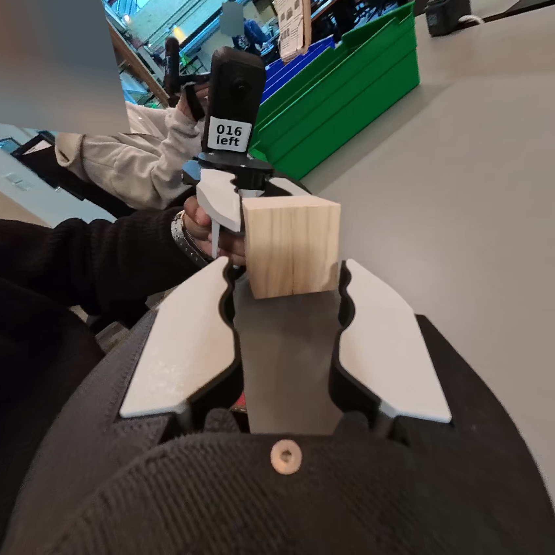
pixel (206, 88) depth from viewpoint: 31.7 in
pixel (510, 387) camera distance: 5.2 in
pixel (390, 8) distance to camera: 162.7 in
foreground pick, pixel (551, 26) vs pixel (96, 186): pixel (551, 26)
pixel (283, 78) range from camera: 27.1 in
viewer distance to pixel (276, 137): 15.3 in
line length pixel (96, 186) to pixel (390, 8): 222.9 in
